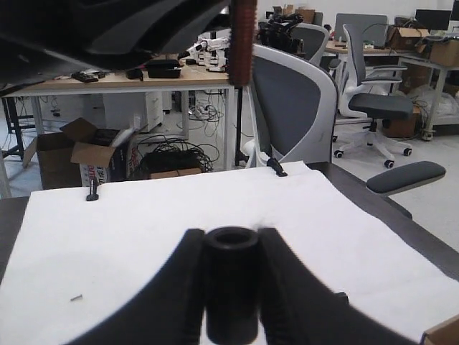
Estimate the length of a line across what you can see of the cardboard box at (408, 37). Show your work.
Real span ≈ 19.9 cm
Opposite edges: (408, 28), (408, 49)
Span in the image = 49 - 28 = 21 px
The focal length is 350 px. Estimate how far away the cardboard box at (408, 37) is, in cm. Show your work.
Depth = focal length * real span / span in the image = 350 * 19.9 / 21 = 331.7 cm
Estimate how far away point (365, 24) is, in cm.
389.4
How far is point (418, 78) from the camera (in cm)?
344.3
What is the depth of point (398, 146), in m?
3.050
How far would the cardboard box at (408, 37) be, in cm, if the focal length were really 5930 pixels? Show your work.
Depth = focal length * real span / span in the image = 5930 * 19.9 / 21 = 5619.4 cm
